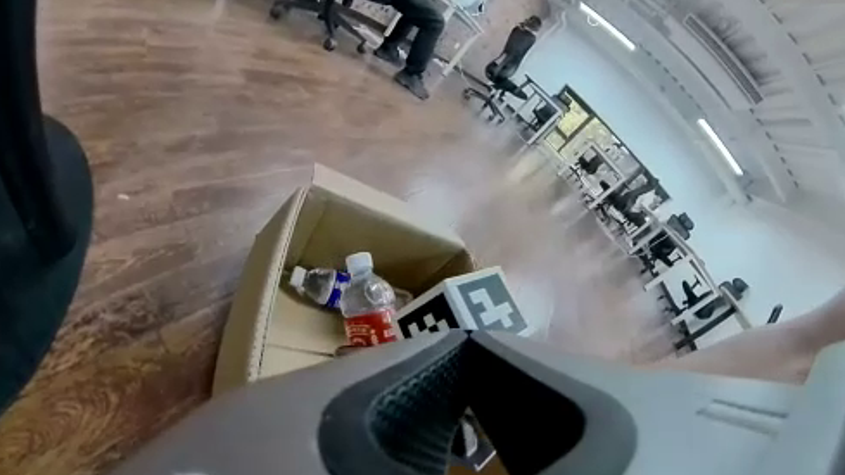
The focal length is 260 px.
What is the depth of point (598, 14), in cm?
354.8
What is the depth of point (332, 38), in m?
1.230
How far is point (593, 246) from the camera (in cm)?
232.0
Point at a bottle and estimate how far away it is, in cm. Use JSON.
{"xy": [367, 306], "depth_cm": 26.0}
